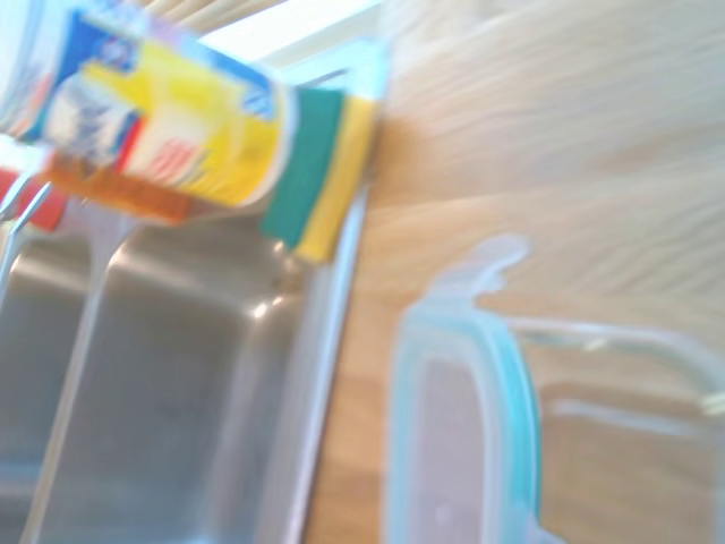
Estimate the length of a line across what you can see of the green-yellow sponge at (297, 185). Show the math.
Real size ~ 10.0 cm
Endpoints: (283, 241), (323, 89)
Size in pixels = sqrt((323 - 283)**2 + (241 - 89)**2) = 157 px
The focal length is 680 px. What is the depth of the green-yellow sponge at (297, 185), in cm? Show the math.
Distance from the camera = focal length * real size / size in pixels = 680 * 10.0 / 157 = 43.3 cm
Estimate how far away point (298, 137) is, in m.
0.450
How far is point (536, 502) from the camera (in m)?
0.303
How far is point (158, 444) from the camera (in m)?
0.750
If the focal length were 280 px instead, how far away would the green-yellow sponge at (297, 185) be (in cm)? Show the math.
Distance from the camera = focal length * real size / size in pixels = 280 * 10.0 / 157 = 17.8 cm
